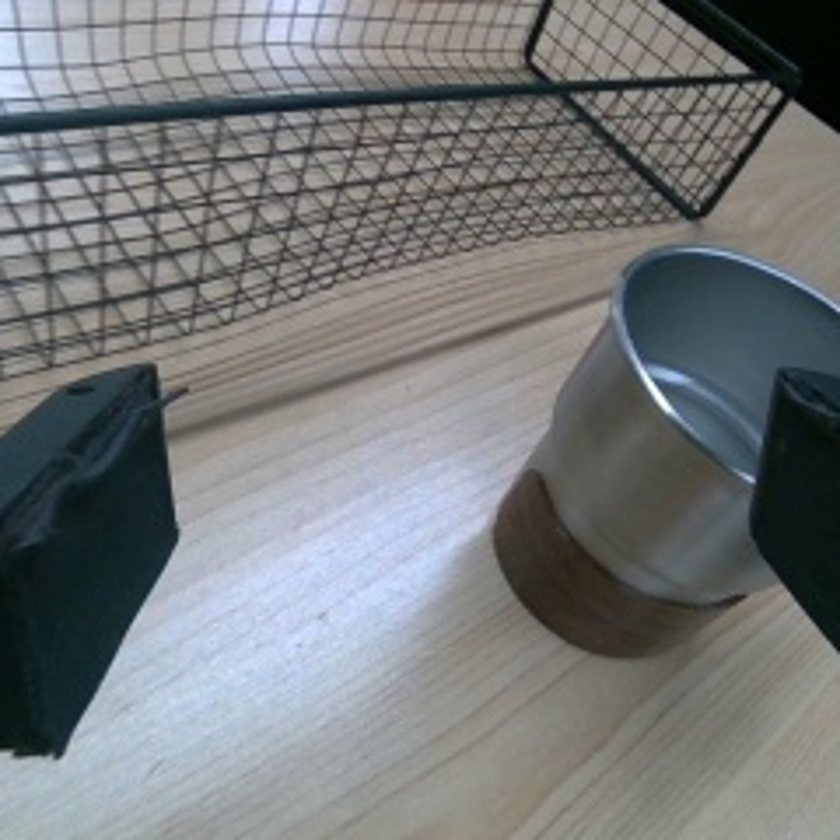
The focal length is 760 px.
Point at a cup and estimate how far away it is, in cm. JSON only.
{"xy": [624, 551], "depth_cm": 17.1}
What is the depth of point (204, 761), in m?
0.16
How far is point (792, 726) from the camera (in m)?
0.21
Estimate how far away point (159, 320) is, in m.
0.23
